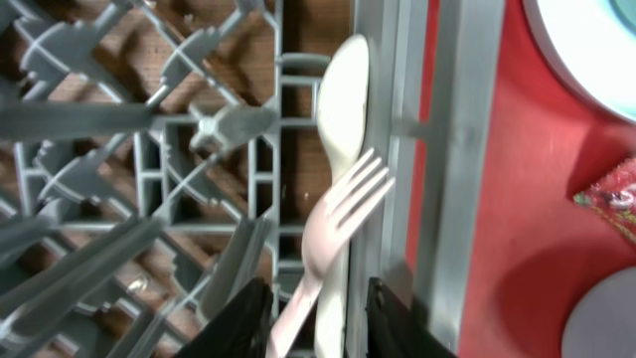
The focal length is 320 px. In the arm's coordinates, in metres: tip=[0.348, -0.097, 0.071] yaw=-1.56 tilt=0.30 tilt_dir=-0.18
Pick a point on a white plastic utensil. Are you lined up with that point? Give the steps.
White plastic utensil: pixel (345, 205)
Spot straight below the gripper: (308, 224)
Error right in the image ≈ 0.010 m
Error up in the image ≈ 0.023 m
Image right, in the arm's axes = (cos(yaw), sin(yaw)) = (cos(-1.56), sin(-1.56)) = (0.011, -1.000)
Image up, in the arm's axes = (-sin(yaw), cos(yaw)) = (1.000, 0.011)
Move = error right × image right + error up × image up = 0.010 × (0.011, -1.000) + 0.023 × (1.000, 0.011) = (0.023, -0.010) m
Target = tip + move = (0.348, -0.097) + (0.023, -0.010) = (0.371, -0.107) m
Length of the move = √(0.023² + (-0.010)²) = 0.025 m
Lined up (within 0.02 m)? 0.025 ≥ 0.02, so no
